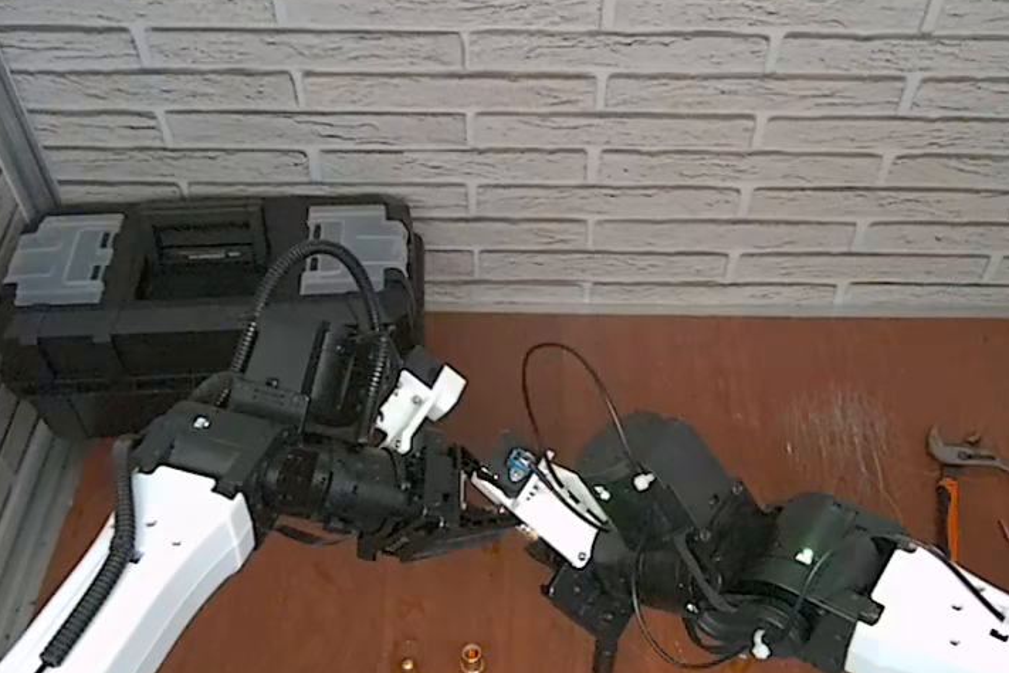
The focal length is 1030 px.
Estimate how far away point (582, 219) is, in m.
1.178
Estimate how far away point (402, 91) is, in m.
1.049
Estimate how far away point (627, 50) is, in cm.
101.4
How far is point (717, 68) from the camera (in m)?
1.031
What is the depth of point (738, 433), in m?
1.126
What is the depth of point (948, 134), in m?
1.092
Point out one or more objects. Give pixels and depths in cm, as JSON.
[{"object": "orange handled pliers", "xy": [947, 457], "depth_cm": 108.9}]
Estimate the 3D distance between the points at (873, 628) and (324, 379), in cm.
35.6
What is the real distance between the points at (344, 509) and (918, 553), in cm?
34.7
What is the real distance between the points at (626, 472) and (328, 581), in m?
0.538
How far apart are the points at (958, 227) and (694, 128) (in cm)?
34.3
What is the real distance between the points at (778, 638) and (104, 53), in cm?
88.0
